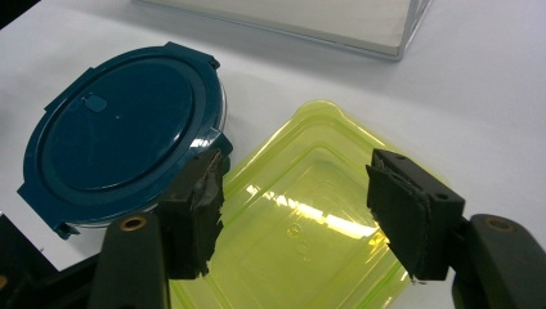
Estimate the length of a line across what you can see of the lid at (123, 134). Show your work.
Actual size ≈ 14.8 cm
Edges: (26, 200), (215, 73)
Apparent size = √((215 - 26)² + (200 - 73)²) = 228 px
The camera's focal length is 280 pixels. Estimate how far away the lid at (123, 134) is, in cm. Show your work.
Distance from the camera = focal length × actual size / apparent size = 280 × 14.8 / 228 = 18.2 cm
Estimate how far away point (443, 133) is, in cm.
21.6
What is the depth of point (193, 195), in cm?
7.7
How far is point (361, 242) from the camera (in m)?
0.190
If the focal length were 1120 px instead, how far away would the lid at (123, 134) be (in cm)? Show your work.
Distance from the camera = focal length × actual size / apparent size = 1120 × 14.8 / 228 = 72.7 cm
